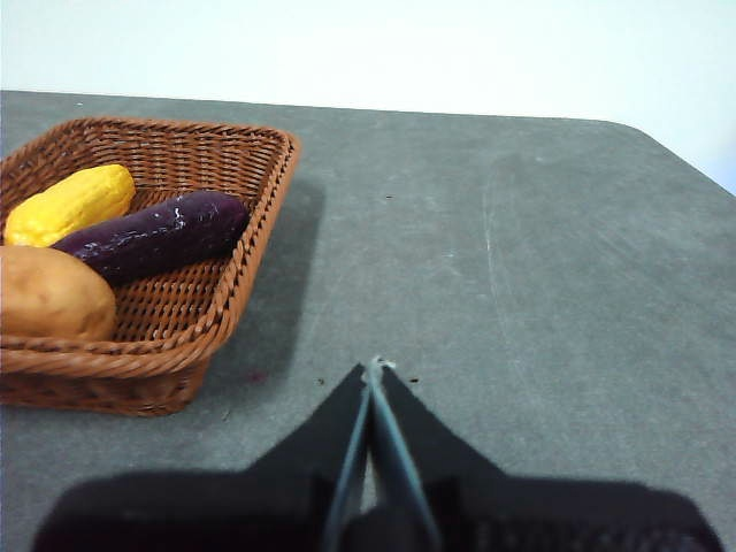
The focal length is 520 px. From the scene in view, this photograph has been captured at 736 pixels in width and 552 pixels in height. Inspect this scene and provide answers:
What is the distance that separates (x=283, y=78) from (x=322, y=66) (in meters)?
0.054

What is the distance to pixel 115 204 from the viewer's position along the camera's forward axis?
0.373m

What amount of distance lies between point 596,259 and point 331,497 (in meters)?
0.399

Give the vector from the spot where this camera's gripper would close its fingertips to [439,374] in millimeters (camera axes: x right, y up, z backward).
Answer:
(35, -28, -178)

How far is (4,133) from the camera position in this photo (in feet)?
1.779

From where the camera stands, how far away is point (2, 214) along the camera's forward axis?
33.0 centimetres

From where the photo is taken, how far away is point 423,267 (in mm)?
394

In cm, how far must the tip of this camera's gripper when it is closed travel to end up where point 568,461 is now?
17.5

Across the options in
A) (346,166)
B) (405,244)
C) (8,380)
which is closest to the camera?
(8,380)

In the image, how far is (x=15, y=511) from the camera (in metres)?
0.215

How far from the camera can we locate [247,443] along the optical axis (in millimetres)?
252

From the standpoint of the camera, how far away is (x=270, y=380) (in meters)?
0.287

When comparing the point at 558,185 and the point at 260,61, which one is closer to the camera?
the point at 558,185

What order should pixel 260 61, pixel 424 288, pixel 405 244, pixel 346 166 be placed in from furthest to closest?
1. pixel 260 61
2. pixel 346 166
3. pixel 405 244
4. pixel 424 288

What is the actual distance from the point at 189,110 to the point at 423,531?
2.212 feet

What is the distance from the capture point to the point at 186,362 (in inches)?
8.52

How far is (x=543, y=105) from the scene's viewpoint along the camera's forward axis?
28.23 inches

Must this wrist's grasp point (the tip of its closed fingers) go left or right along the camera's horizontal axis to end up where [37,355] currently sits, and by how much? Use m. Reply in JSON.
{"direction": "left", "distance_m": 0.133}

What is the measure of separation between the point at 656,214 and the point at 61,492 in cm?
51.3

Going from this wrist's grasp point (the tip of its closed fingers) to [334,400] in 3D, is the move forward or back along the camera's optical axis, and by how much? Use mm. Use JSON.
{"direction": "back", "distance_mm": 19}

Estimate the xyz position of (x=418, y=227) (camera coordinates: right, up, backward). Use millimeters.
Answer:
(35, 41, -446)

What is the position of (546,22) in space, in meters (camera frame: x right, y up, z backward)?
(0.213, 0.317, -0.654)

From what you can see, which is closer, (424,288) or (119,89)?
(424,288)

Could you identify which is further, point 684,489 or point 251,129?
point 251,129

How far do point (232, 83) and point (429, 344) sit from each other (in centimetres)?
51.8

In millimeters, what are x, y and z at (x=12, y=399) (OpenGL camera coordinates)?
(-176, -60, -250)

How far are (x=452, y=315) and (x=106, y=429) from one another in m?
0.211
